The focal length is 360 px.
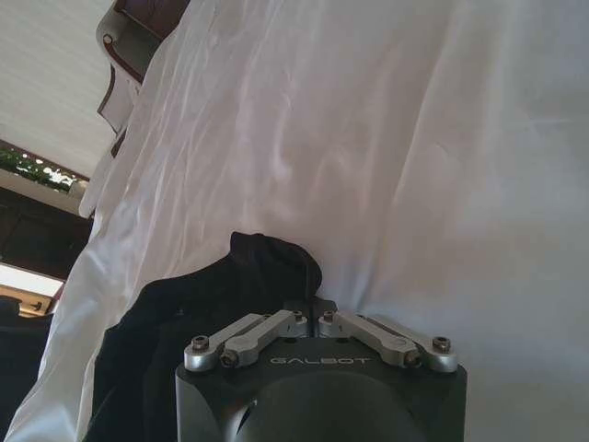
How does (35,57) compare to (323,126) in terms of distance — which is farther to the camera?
(35,57)

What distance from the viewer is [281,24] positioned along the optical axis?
0.430 meters

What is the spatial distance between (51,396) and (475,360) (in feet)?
1.874

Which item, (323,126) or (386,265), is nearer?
(386,265)

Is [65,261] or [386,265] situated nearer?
[386,265]

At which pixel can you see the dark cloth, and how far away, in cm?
(213, 314), 28.1 cm

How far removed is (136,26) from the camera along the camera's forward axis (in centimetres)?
265.2

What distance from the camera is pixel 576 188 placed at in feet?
0.447

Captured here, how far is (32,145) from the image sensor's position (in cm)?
369.7

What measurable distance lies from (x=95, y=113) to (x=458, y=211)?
4033 mm

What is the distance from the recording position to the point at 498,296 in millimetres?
143

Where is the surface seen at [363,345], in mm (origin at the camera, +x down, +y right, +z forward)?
(46, 28, 136)

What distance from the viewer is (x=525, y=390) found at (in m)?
0.124

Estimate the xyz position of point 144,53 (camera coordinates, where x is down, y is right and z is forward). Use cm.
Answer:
(-128.3, -109.0, 268.5)

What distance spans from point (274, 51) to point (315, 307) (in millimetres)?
331

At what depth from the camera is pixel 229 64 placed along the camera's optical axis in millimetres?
526

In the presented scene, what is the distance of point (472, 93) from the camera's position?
19.1 centimetres

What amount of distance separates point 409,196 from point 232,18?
1.920 feet
